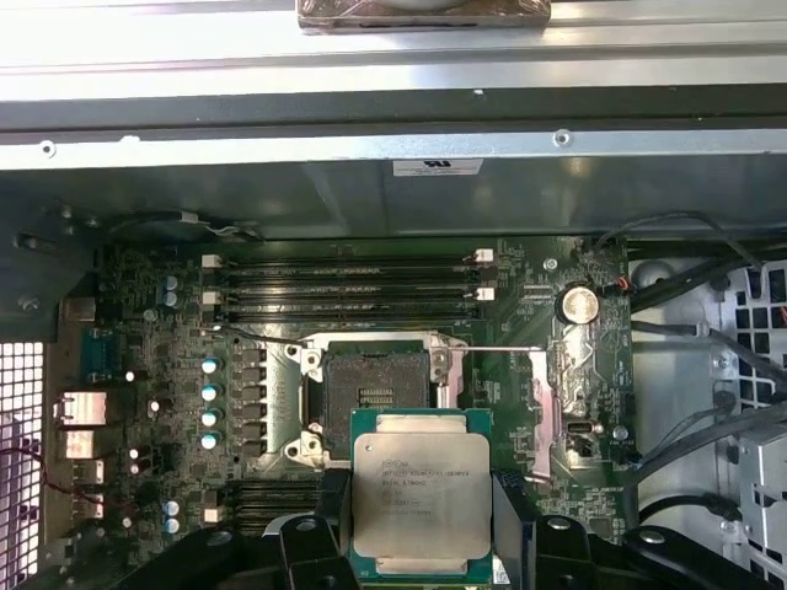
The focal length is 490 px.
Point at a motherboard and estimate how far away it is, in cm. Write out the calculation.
Position in the image: (230, 361)
Endpoints: (64, 409), (632, 387)
Apparent size = √((632 - 64)² + (409 - 387)²) = 568 px
Actual size ≈ 30.2 cm
Distance = focal length × actual size / apparent size = 490 × 30.2 / 568 = 26.1 cm
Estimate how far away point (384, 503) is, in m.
0.15
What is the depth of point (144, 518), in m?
0.27
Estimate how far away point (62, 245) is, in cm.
21.5
